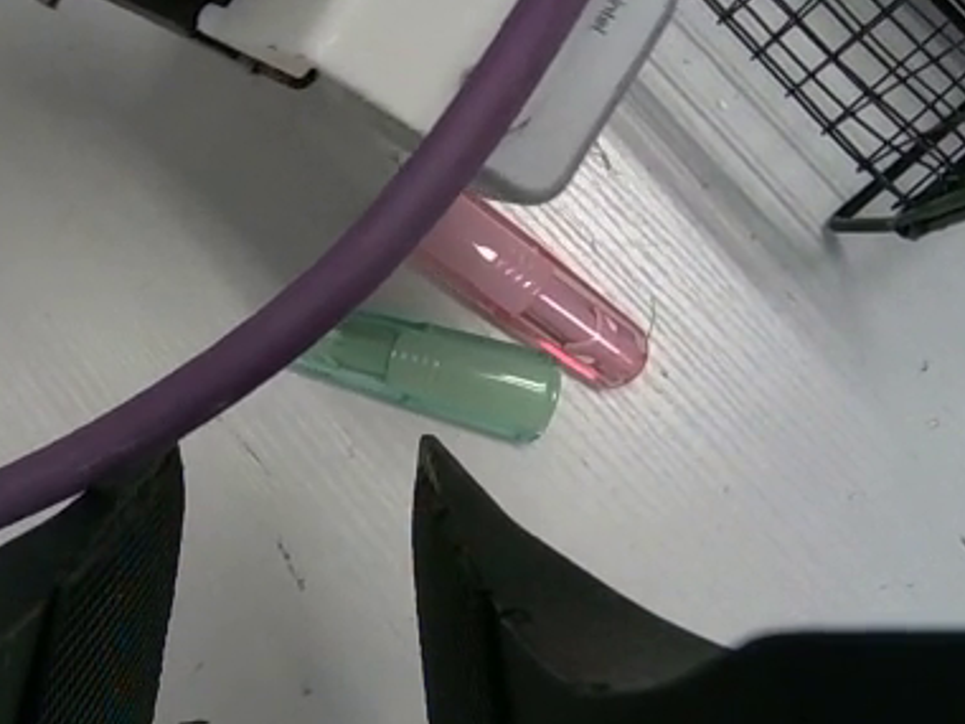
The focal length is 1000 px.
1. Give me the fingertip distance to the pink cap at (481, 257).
Close to 153 millimeters.
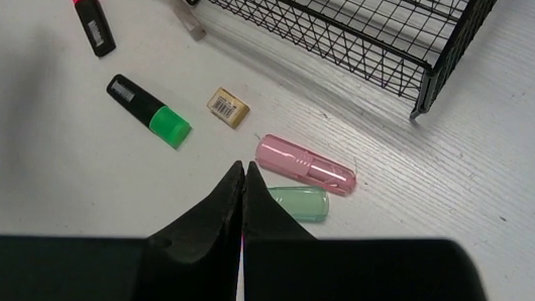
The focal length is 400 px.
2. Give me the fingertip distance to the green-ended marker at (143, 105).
Close to 254 millimeters.
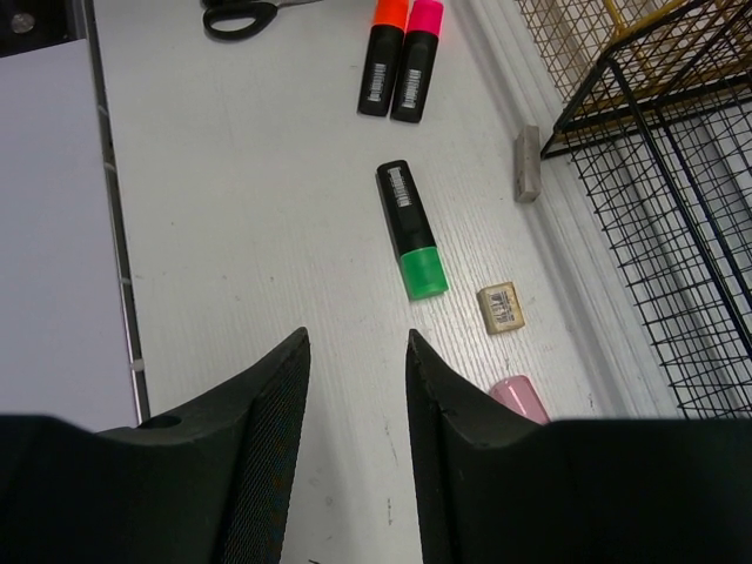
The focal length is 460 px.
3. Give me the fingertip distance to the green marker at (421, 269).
Close to 176 millimeters.
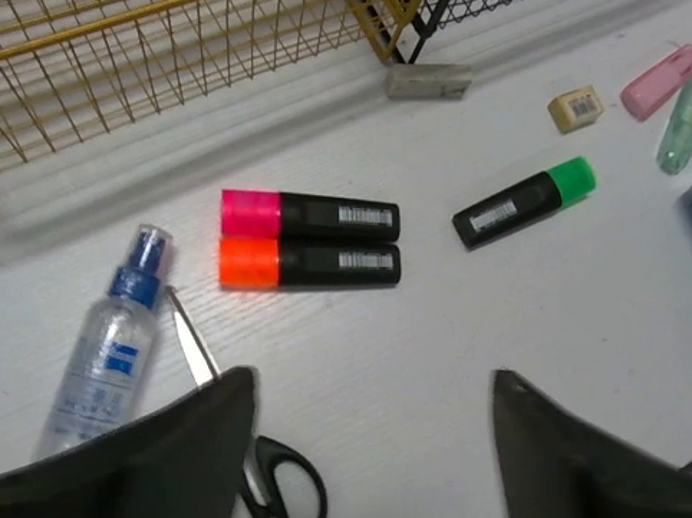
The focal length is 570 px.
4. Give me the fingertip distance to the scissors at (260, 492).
Close to 186 millimeters.
